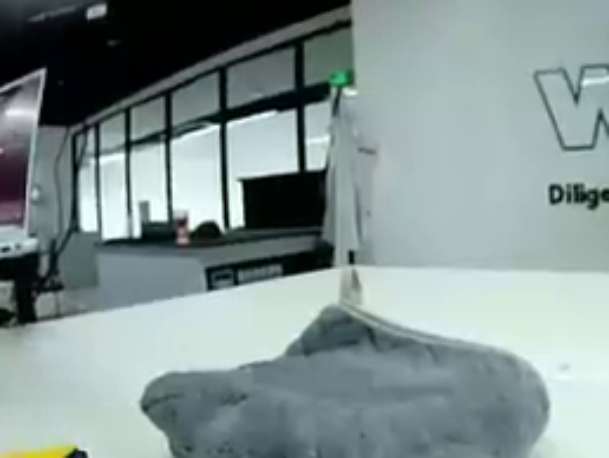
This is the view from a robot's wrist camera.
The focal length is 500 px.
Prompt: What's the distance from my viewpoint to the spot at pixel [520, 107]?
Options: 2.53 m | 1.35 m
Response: 2.53 m

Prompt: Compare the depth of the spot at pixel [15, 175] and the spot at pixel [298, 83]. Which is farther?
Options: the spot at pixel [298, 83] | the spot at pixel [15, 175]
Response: the spot at pixel [298, 83]

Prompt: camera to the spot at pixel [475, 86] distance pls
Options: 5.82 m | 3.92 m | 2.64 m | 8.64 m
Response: 2.64 m

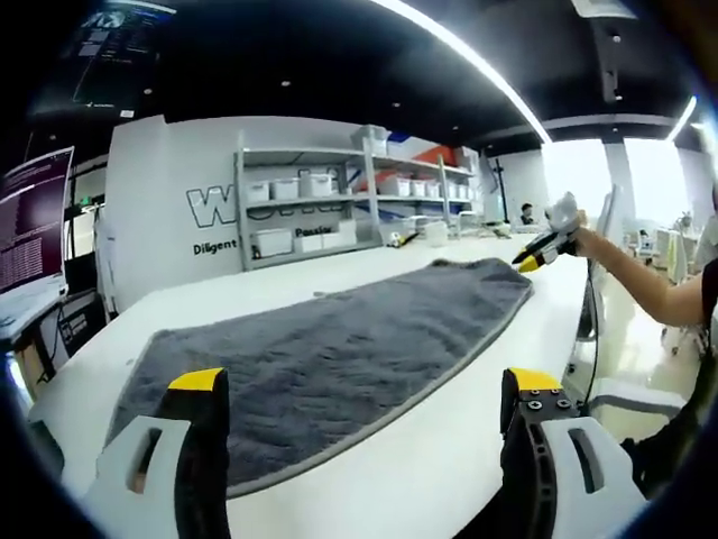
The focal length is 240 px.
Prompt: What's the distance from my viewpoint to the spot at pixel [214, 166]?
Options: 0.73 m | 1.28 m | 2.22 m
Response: 2.22 m

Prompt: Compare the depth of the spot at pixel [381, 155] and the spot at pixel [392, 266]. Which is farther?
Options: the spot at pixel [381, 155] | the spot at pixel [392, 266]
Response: the spot at pixel [381, 155]

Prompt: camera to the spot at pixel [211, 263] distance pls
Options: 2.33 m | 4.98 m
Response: 2.33 m

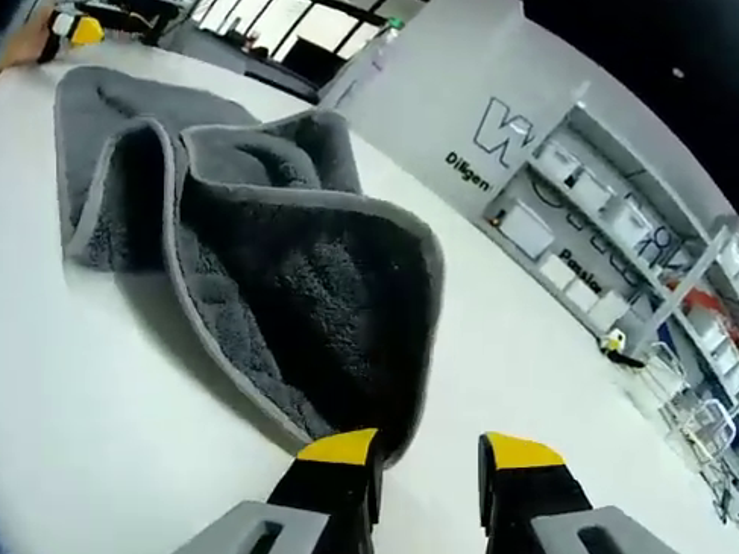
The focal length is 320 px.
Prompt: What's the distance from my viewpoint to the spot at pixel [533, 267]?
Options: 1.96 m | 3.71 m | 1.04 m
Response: 1.96 m

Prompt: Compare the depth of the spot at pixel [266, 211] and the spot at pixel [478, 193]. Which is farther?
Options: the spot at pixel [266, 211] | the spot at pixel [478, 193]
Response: the spot at pixel [478, 193]

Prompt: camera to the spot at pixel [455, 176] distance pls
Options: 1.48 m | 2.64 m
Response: 2.64 m

